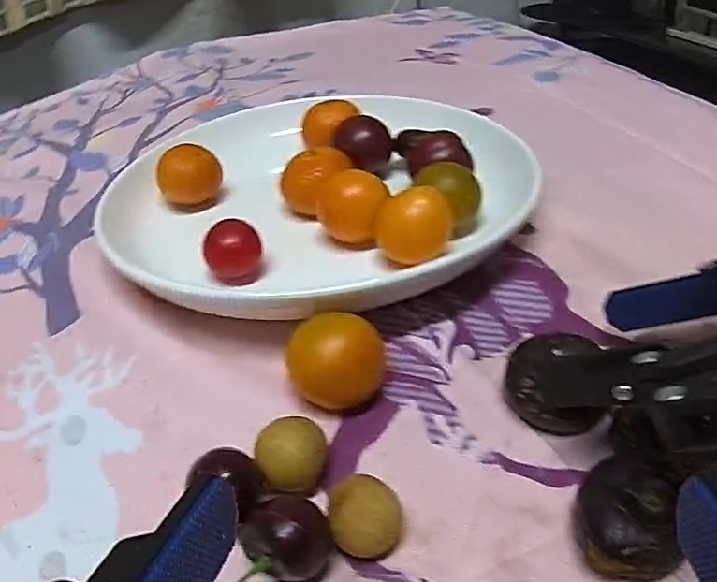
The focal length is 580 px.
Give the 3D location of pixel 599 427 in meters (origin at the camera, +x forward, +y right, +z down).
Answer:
(0.201, 0.091, 0.052)

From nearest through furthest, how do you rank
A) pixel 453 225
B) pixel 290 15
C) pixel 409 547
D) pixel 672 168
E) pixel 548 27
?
1. pixel 409 547
2. pixel 453 225
3. pixel 672 168
4. pixel 290 15
5. pixel 548 27

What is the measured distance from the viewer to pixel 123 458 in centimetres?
21.1

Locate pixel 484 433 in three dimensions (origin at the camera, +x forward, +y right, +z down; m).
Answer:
(0.208, 0.046, 0.054)

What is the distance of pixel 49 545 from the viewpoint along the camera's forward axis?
0.584ft

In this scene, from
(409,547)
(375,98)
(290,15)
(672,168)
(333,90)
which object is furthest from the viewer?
(290,15)

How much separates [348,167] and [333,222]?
0.166 ft

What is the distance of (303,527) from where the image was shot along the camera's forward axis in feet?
0.520

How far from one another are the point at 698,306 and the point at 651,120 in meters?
0.297

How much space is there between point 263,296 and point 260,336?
3.9 centimetres

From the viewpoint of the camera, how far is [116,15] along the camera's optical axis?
986 millimetres

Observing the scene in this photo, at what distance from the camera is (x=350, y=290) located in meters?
0.225

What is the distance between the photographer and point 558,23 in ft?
4.115

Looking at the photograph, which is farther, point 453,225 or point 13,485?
point 453,225

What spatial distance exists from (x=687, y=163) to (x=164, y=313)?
1.188 ft

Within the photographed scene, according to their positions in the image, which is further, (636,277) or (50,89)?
(50,89)

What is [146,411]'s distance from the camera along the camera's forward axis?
0.754 feet

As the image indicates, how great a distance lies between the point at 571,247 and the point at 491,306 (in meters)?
0.071

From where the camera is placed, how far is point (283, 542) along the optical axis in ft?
0.507

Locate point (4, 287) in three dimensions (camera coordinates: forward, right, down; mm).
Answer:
(320, -230, -5)

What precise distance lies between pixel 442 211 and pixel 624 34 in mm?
1096

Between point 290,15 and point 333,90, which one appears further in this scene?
point 290,15

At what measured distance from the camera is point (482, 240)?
0.247 m
